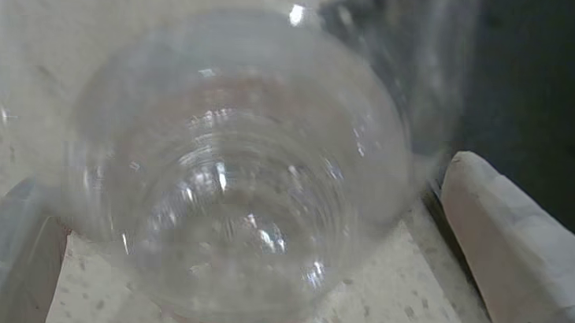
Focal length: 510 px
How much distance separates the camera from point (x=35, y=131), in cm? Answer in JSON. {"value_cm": 23.0}
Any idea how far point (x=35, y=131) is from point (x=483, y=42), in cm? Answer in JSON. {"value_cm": 21.6}
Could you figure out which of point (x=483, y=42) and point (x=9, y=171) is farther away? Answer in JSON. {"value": "point (x=483, y=42)"}
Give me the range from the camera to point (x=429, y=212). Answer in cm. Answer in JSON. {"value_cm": 22.5}
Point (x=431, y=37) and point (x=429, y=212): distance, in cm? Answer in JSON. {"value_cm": 9.8}
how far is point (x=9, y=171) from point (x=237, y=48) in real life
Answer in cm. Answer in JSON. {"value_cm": 12.5}
